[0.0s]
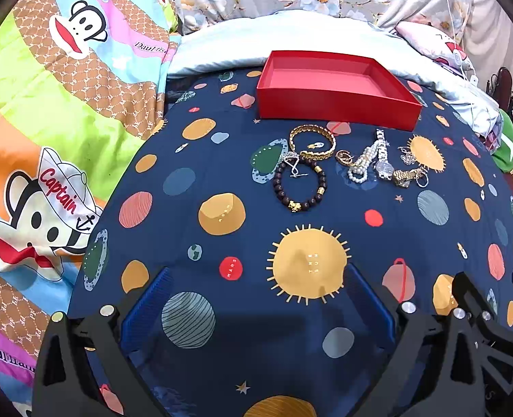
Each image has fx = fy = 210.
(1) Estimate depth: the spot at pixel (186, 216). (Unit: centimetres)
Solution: 20.1 centimetres
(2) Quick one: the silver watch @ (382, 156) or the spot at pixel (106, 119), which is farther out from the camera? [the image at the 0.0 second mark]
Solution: The spot at pixel (106, 119)
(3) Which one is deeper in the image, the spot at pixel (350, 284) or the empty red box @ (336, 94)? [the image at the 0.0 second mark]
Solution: The empty red box @ (336, 94)
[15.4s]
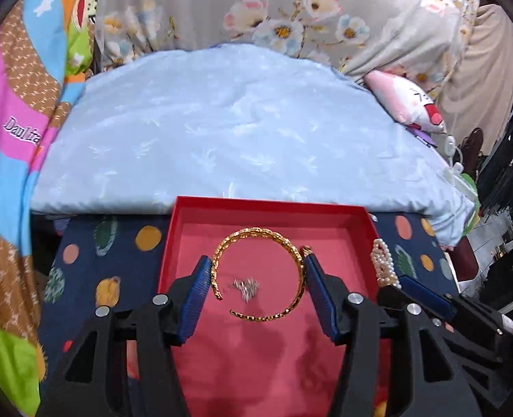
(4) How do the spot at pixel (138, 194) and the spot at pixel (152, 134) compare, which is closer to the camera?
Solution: The spot at pixel (138, 194)
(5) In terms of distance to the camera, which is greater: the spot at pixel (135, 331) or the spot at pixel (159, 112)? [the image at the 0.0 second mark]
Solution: The spot at pixel (159, 112)
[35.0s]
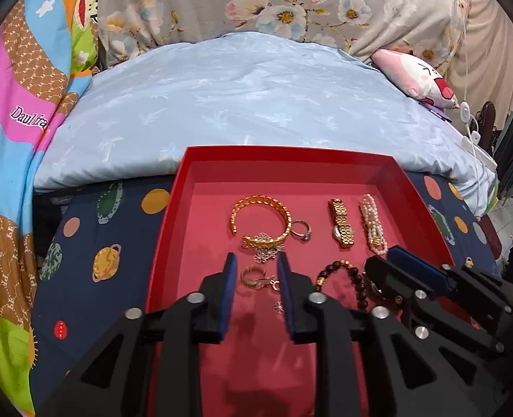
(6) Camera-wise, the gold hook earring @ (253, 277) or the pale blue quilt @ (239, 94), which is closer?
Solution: The gold hook earring
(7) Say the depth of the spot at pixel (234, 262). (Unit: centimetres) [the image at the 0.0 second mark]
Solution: 17.0 centimetres
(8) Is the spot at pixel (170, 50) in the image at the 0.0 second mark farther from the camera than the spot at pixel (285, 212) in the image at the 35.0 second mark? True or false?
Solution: True
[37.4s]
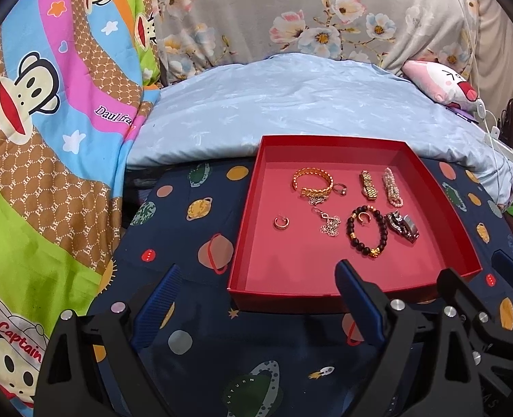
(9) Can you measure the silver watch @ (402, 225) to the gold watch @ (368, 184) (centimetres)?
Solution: 8.5 centimetres
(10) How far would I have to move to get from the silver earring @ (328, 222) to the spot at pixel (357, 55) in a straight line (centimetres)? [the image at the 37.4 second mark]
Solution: 105.2 centimetres
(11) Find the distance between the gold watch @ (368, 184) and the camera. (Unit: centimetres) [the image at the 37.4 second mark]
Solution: 26.7 centimetres
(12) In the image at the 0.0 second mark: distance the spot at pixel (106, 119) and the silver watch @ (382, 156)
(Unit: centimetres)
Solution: 45.8 centimetres
